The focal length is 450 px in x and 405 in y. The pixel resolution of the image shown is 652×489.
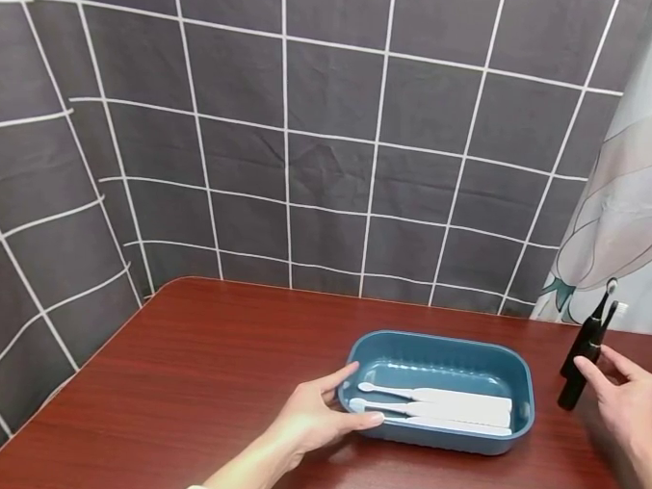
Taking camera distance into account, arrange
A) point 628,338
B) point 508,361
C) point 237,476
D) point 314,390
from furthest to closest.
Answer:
point 628,338
point 508,361
point 314,390
point 237,476

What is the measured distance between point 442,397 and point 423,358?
0.069 metres

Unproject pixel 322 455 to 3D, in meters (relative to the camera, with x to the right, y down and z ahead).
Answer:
(-0.005, 0.284, 0.546)

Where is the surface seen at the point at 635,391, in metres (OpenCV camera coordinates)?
(0.354, 0.189, 0.453)

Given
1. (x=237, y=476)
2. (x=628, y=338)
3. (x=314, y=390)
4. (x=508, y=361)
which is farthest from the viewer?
(x=628, y=338)

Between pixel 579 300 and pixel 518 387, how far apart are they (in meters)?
0.219

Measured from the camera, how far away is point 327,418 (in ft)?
1.569

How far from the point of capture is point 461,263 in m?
0.717

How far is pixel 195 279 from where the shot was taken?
2.778 ft

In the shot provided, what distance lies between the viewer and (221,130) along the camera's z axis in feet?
2.246

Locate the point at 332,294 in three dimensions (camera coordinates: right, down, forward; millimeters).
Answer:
(13, 99, 806)

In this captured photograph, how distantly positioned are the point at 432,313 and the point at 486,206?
0.234 m

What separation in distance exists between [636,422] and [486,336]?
288 mm

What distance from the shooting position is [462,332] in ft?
2.358

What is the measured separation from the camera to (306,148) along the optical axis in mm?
662

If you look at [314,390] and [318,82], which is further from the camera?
[318,82]

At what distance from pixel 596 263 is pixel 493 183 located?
21.3 cm

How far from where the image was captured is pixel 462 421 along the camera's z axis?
54.4 centimetres

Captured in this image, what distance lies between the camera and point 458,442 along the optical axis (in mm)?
510

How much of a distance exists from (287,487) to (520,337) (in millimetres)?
429

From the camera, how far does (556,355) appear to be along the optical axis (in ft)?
2.146

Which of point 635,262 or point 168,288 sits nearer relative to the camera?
point 635,262

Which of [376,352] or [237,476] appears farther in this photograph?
[376,352]
